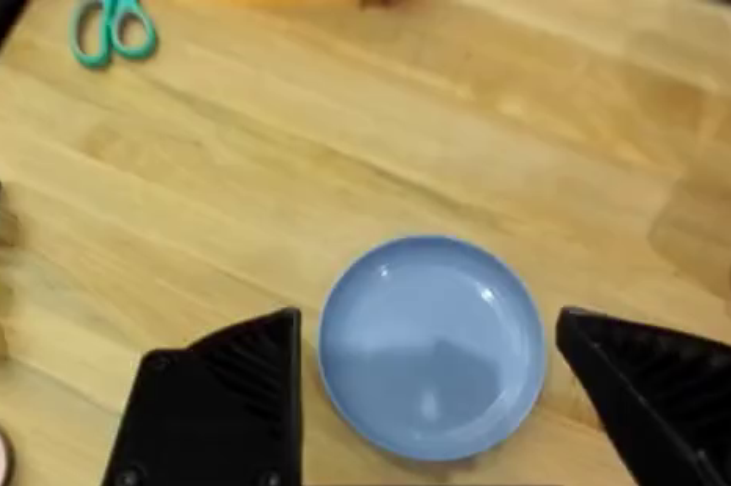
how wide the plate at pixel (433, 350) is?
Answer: 175 mm
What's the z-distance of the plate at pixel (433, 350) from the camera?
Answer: 460 mm
